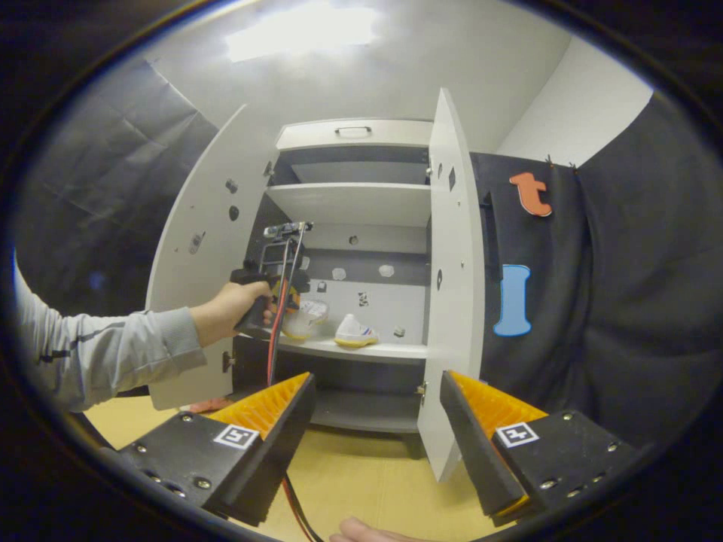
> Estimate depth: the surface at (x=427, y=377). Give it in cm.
41.4
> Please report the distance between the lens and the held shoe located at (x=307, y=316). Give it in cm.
50.2
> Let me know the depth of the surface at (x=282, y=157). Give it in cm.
69.7
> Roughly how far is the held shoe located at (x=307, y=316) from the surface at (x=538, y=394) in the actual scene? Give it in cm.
97.9
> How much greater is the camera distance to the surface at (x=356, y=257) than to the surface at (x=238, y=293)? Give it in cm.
48.6
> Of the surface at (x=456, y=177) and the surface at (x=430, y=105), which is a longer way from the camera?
surface at (x=430, y=105)
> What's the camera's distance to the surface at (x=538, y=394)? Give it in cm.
66.8
